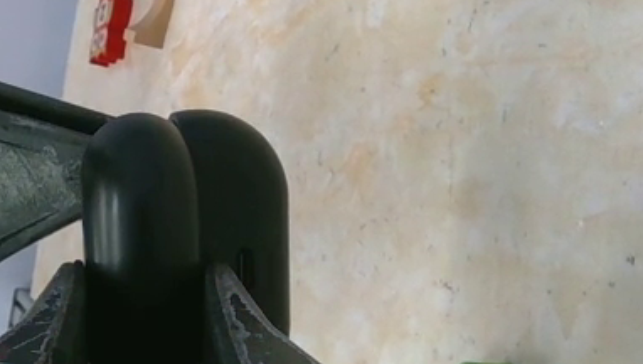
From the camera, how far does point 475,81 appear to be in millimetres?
281

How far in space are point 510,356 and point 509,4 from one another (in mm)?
120

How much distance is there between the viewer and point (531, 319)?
9.70 inches

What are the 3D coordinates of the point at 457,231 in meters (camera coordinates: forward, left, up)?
(0.277, -0.047, -0.018)

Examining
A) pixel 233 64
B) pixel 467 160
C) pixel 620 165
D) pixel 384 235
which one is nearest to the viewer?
pixel 620 165

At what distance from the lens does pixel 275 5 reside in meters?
0.411

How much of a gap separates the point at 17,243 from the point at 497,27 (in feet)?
0.621

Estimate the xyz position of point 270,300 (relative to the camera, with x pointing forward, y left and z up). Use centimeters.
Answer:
(15.3, 1.1, -2.5)

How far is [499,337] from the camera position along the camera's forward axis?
25.4cm

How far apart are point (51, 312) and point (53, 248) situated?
674 millimetres

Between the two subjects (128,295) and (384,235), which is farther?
(384,235)

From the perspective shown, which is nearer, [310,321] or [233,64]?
[310,321]

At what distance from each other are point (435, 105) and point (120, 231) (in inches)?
7.36

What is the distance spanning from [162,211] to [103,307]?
0.021m

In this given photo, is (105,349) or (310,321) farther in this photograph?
(310,321)

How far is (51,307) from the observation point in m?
0.106

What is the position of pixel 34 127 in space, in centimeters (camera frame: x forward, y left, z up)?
(14.8, 6.2, 1.2)

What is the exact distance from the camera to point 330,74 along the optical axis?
1.167ft

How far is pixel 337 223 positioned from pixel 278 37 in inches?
4.77

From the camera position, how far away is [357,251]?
321 millimetres

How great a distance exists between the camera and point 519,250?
0.253m

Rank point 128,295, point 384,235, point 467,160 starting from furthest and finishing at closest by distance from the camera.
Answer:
point 384,235, point 467,160, point 128,295

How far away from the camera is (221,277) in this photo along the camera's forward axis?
0.129 m
